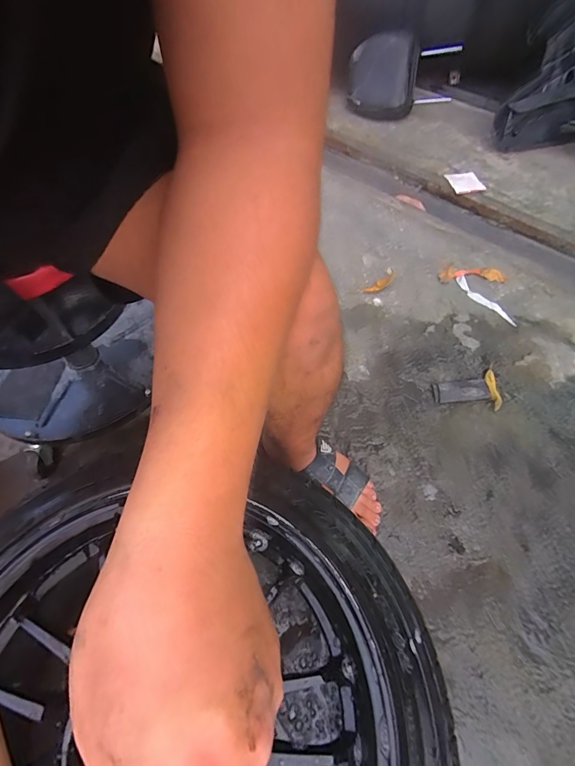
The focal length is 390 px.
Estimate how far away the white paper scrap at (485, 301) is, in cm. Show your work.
Endpoints: (457, 276), (513, 326)
Physical span ≈ 18.1 cm
Span in pixels = √((513 - 457)² + (326 - 276)²) = 75 px
Depth = focal length · physical span / span in pixels = 390 · 18.1 / 75 = 94.1 cm
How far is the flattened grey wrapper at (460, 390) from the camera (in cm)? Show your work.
Endpoints: (432, 394), (488, 389)
Physical span ≈ 11.4 cm
Span in pixels = √((488 - 432)² + (394 - 389)²) = 56 px
Depth = focal length · physical span / span in pixels = 390 · 11.4 / 56 = 79.4 cm
